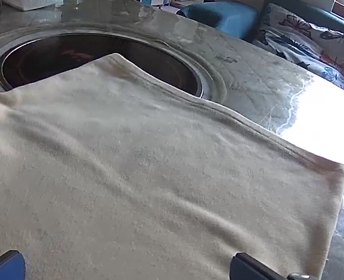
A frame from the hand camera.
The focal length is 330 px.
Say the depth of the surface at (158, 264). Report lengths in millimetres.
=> ~162 mm
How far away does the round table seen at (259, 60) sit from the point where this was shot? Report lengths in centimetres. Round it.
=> ~52 cm
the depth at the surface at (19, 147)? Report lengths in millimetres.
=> ~209 mm
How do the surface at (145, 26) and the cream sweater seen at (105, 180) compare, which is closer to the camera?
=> the cream sweater seen at (105, 180)
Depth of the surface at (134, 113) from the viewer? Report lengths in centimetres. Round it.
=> ~28 cm
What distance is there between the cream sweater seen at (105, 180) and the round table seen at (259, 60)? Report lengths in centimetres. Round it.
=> ~40 cm
